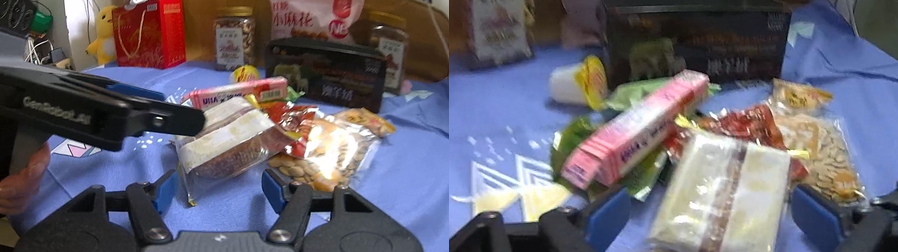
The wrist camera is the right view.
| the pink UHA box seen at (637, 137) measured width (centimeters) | 3.1 |
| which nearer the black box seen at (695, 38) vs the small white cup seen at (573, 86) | small white cup |
